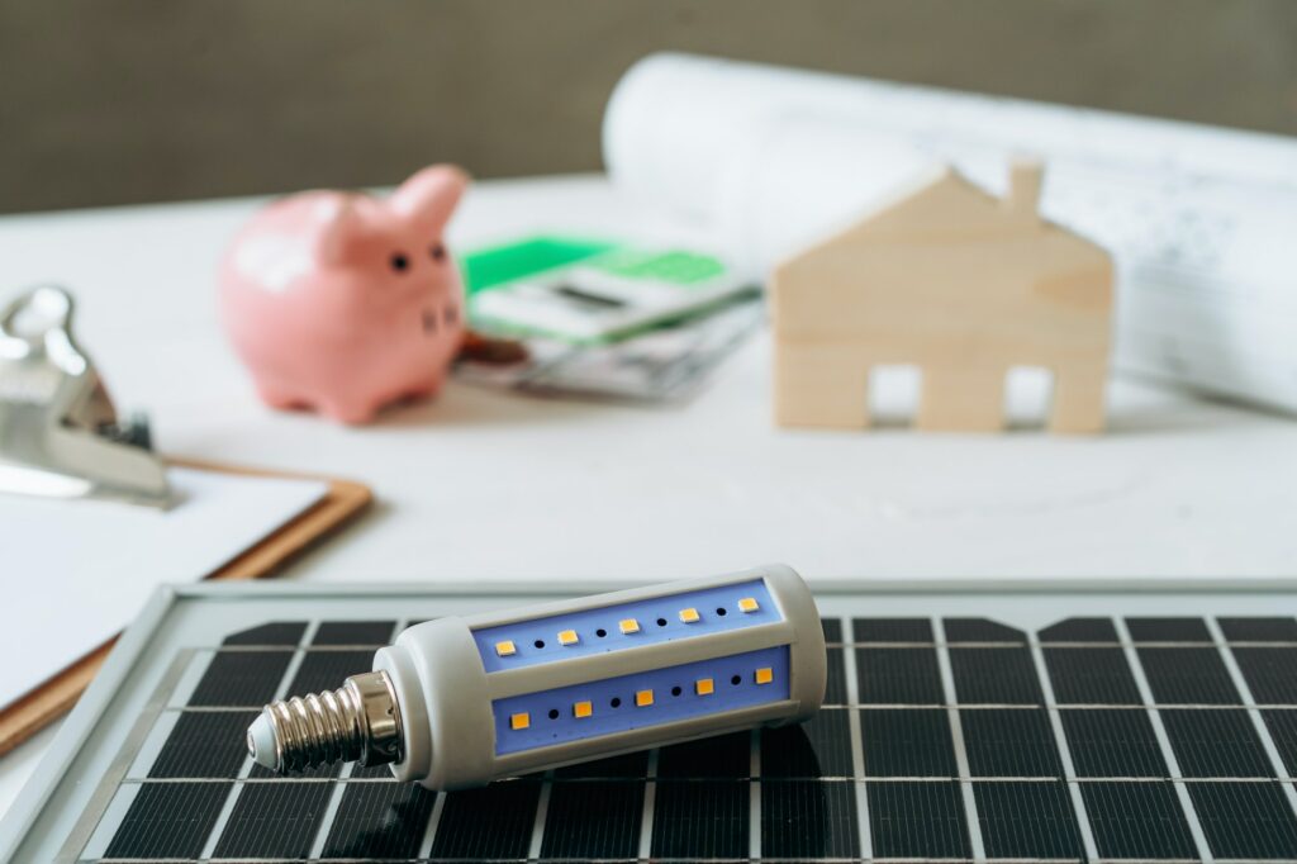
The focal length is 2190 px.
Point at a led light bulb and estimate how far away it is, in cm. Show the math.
Pixel: (568, 682)
Endpoints: (248, 744), (820, 635)
Size in the image = sqrt((820 - 248)^2 + (744 - 635)^2) = 582 px
Physical size ≈ 11.1 cm
Distance = focal length * physical size / size in the image = 2190 * 11.1 / 582 = 41.8 cm
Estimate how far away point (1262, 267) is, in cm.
58.0
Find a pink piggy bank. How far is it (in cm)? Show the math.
Pixel: (347, 298)
Endpoints: (252, 373), (468, 183)
Size in the image = sqrt((468 - 252)^2 + (373 - 183)^2) = 288 px
Physical size ≈ 7.7 cm
Distance = focal length * physical size / size in the image = 2190 * 7.7 / 288 = 58.6 cm
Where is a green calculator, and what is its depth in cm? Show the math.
Pixel: (592, 288)
Endpoints: (470, 288), (752, 285)
Size in the image = sqrt((752 - 470)^2 + (288 - 285)^2) = 282 px
Physical size ≈ 8.8 cm
Distance = focal length * physical size / size in the image = 2190 * 8.8 / 282 = 68.3 cm
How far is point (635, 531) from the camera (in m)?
0.529
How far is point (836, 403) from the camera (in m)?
0.584
